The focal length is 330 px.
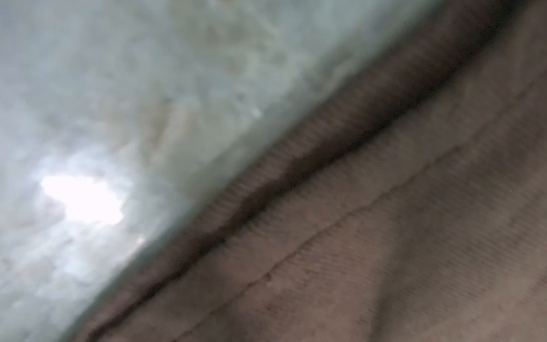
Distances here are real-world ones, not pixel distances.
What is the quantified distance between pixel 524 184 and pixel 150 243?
8.1cm

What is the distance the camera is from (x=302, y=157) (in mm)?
61

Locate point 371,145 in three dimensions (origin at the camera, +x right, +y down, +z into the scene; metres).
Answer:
(0.019, -0.004, 0.060)

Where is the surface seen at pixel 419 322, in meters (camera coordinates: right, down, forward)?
(0.041, 0.040, 0.085)

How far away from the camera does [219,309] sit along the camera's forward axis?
75 mm

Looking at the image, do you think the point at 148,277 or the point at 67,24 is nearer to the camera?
the point at 67,24

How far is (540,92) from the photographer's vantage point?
0.06m

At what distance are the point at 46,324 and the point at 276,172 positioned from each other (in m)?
0.06

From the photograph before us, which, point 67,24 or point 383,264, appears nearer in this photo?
point 67,24

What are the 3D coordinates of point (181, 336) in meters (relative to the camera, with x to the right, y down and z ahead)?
(-0.021, 0.036, 0.077)

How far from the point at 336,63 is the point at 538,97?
42mm

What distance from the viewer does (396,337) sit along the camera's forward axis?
87mm

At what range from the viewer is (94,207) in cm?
6.2

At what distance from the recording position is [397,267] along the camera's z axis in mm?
75

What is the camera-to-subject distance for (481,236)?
7.3cm

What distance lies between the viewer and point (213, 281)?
2.80 inches

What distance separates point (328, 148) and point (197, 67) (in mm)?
25

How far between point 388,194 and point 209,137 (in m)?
0.04

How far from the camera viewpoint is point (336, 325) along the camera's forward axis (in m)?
0.08
